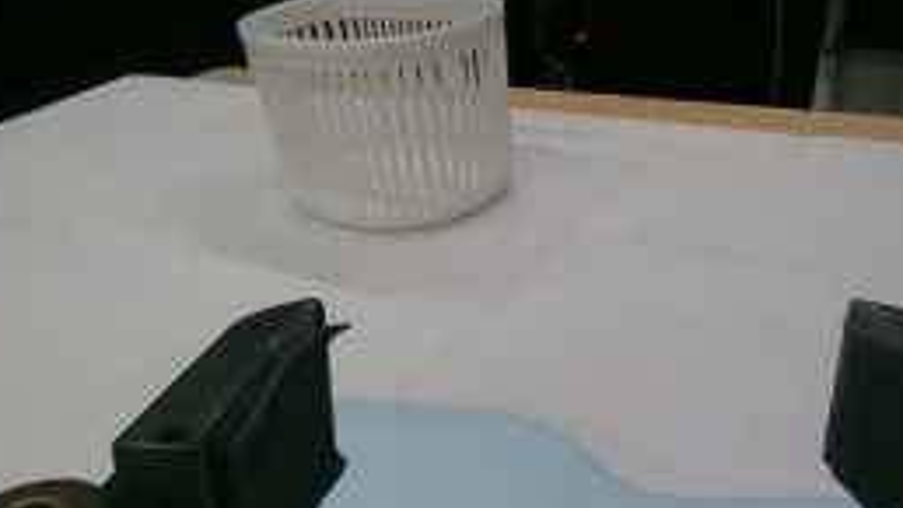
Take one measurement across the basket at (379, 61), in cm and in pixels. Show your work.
Physical size ≈ 11.9 cm
Edges: (263, 104), (502, 36)
Apparent size = √((502 - 263)² + (104 - 36)²) = 248 px
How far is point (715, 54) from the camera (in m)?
1.674
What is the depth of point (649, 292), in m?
0.308
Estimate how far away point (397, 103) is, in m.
0.333
